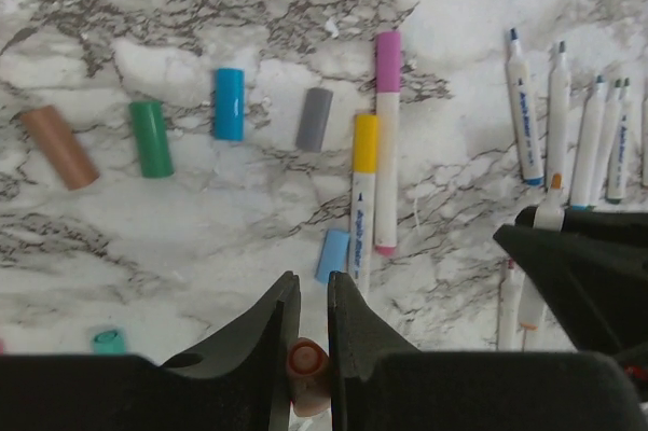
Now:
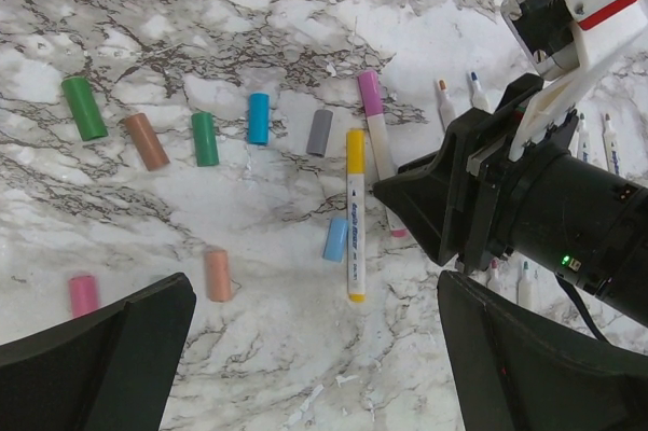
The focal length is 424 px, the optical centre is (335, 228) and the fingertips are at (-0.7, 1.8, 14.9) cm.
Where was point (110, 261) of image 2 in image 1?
[22, 316]
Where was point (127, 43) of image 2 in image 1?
out of view
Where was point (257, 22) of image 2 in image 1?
out of view
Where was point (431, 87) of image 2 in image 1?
[460, 50]
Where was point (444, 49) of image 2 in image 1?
out of view
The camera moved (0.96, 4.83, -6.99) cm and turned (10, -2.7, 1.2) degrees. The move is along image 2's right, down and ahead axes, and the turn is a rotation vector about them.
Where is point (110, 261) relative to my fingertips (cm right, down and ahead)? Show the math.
In image 1: (22, 316)
Lens distortion: small
With the camera's turn undone = (22, 316) rotated by (-10, 2.7, -1.2) degrees = (39, 399)
Shift in y = 399 - 261 = 138 px
Pixels from centre = 399 - 228 = 171 px
Depth = (focal length * move down - pixels from centre * move ahead) / shift = (424 * 4.83 - 171 * (-6.99)) / 138 = (2047.92 - (-1195.29)) / 138 = 3243.21 / 138 = 23.5 cm
Right of the camera = (x - centre x) * depth / focal length = (110 - 335) * 23.5 / 424 = -12.5 cm
Down from the camera = (y - centre y) * depth / focal length = (261 - 228) * 23.5 / 424 = 1.8 cm
Offset = (right, down, depth) - fingertips = (-12.5, 1.8, 23.5) - (-0.7, 1.8, 14.9) = (-11.8, 0.0, 8.6) cm
Between the fingers? no
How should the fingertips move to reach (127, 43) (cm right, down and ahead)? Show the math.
In image 1: out of view, so can't triangulate
Estimated depth: about 22.8 cm
Right of the camera: about -11.3 cm
Down from the camera: about -10.1 cm
Offset = (right, down, depth) - fingertips = (-11.3, -10.1, 22.8) - (-0.7, 1.8, 14.9) = (-10.6, -11.9, 7.9) cm
Between the fingers? no
